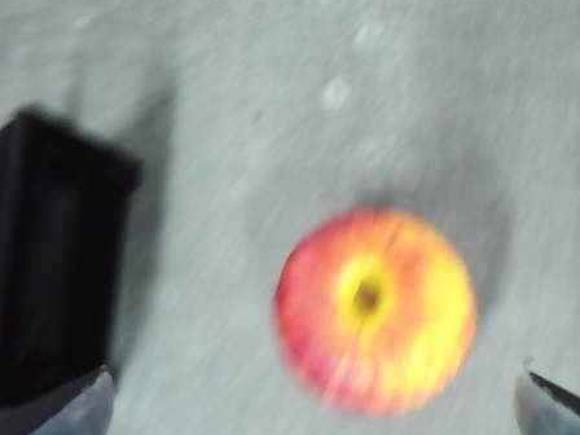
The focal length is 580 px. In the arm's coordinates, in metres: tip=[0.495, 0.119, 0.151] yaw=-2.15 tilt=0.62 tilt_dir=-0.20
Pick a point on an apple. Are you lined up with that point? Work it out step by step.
Apple: pixel (376, 308)
Where the gripper would land, going straight down: (368, 386)
Offset right in the picture ≈ 0.002 m
Offset up in the picture ≈ 0.025 m
Picture right, in the arm's axes = (cos(yaw), sin(yaw)) = (cos(-2.15), sin(-2.15)) = (-0.547, -0.837)
Picture up, in the arm's axes = (-sin(yaw), cos(yaw)) = (0.837, -0.547)
Move = offset right · picture right + offset up · picture up = 0.002 · (-0.547, -0.837) + 0.025 · (0.837, -0.547) = (0.020, -0.015) m
Target = tip + move = (0.495, 0.119) + (0.020, -0.015) = (0.515, 0.104) m
Length of the move = √(0.020² + (-0.015)²) = 0.025 m
Lined up (within 0.02 m)? 0.025 ≥ 0.02, so no
